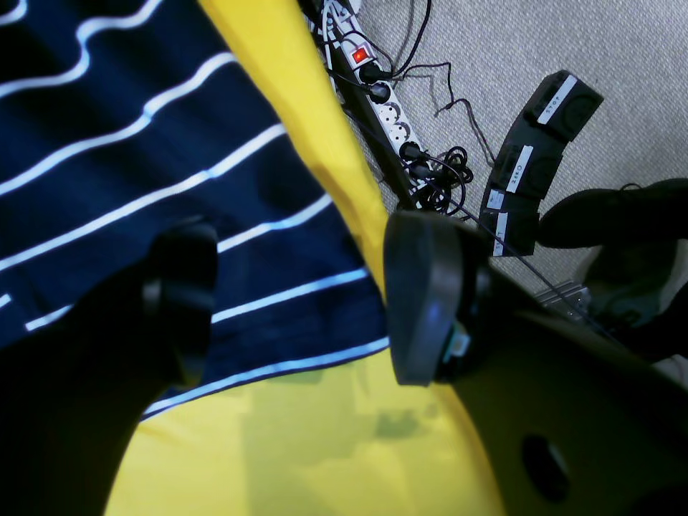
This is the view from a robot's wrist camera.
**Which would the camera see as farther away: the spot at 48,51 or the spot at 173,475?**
the spot at 173,475

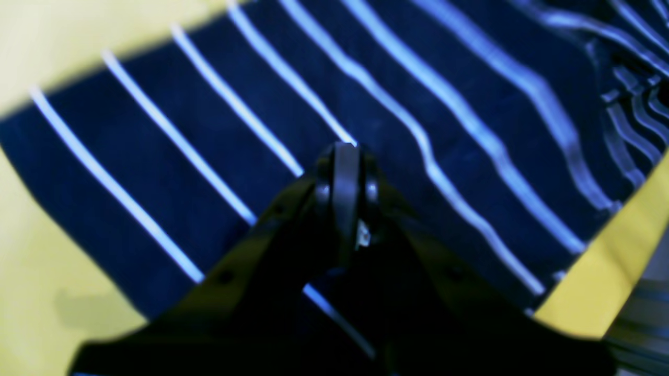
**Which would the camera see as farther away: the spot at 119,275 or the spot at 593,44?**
the spot at 593,44

